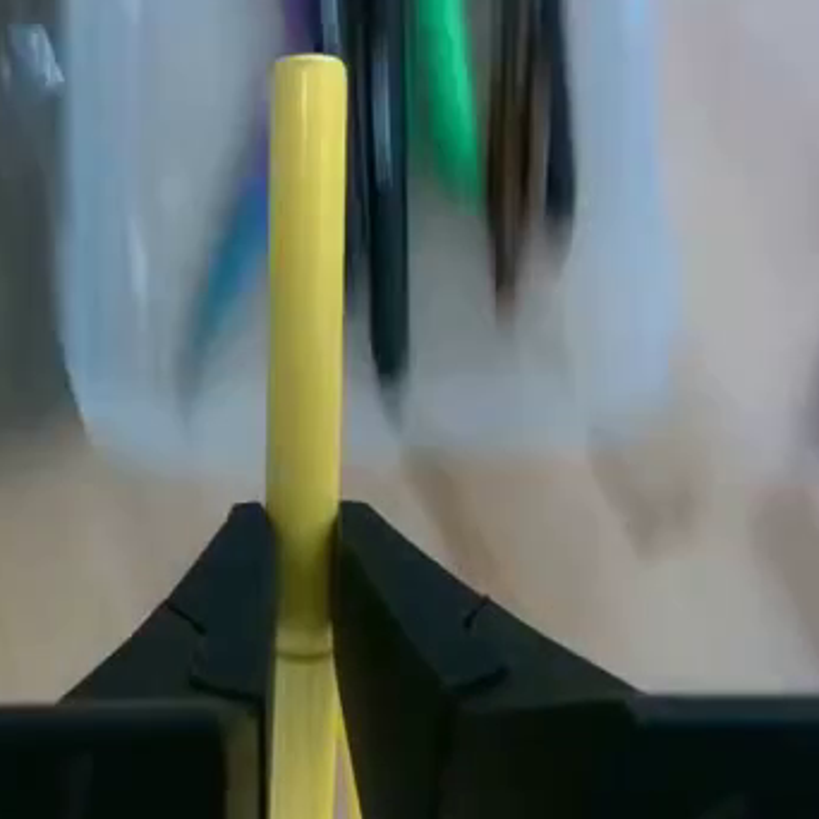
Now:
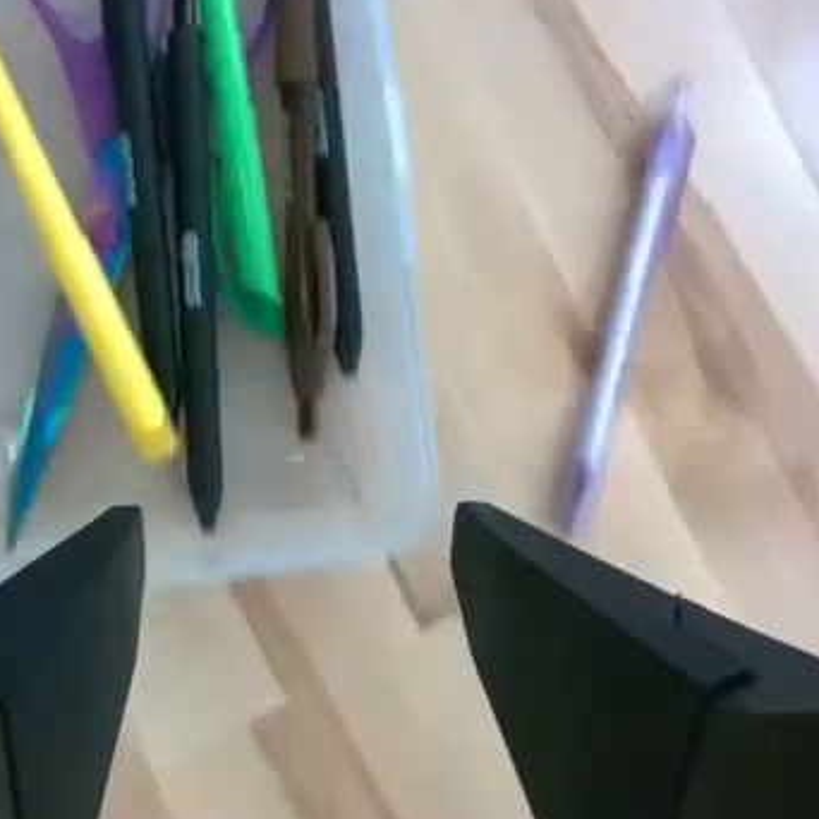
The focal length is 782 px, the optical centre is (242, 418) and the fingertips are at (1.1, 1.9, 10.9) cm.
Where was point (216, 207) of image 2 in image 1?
[410, 48]
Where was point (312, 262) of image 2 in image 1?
[521, 112]
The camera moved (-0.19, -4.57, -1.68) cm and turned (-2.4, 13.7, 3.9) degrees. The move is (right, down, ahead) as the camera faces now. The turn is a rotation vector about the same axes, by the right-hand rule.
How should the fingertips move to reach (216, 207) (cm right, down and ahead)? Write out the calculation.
Match in image 1: (410, 48)
Lens distortion: small
Corrected for the turn = (410, 48) rotated by (2.4, -13.7, -3.9) degrees = (196, 10)
Disparity in y = 10 − 207 = -197 px
Pixels from centre = 10 − 418 = -408 px
Depth = (focal length × move down − pixels from centre × move ahead) ÷ disparity = (782 × (-4.57) − (-408) × (-1.68)) ÷ (-197) = (-3573.74 − 685.44) ÷ (-197) = -4259.18 ÷ (-197) = 21.6 cm
Right of the camera = (x − centre x) × depth ÷ focal length = (216 − 242) × 21.6 ÷ 782 = -0.7 cm
Down from the camera = (y − centre y) × depth ÷ focal length = (207 − 418) × 21.6 ÷ 782 = -5.8 cm
From the fingertips = (right, down, depth) − fingertips = (-0.7, -5.8, 21.6) − (1.1, 1.9, 10.9) = (-1.8, -7.7, 10.7) cm
If I closed now, would that point be between the fingertips? no
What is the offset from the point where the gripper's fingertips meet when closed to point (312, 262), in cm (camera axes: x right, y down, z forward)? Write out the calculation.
Match in image 1: (521, 112)
Lens distortion: small
Corrected for the turn = (521, 112) rotated by (2.4, -13.7, -3.9) degrees = (305, 79)
Disparity in y = 79 − 262 = -183 px
Pixels from centre = 79 − 418 = -339 px
Depth = (focal length × move down − pixels from centre × move ahead) ÷ disparity = (782 × (-4.57) − (-339) × (-1.68)) ÷ (-183) = (-3573.74 − 569.52) ÷ (-183) = -4143.26 ÷ (-183) = 22.6 cm
Right of the camera = (x − centre x) × depth ÷ focal length = (312 − 242) × 22.6 ÷ 782 = 2.0 cm
Down from the camera = (y − centre y) × depth ÷ focal length = (262 − 418) × 22.6 ÷ 782 = -4.5 cm
From the fingertips = (right, down, depth) − fingertips = (2.0, -4.5, 22.6) − (1.1, 1.9, 10.9) = (0.9, -6.4, 11.7) cm
If I closed now, would that point be between the fingertips? no
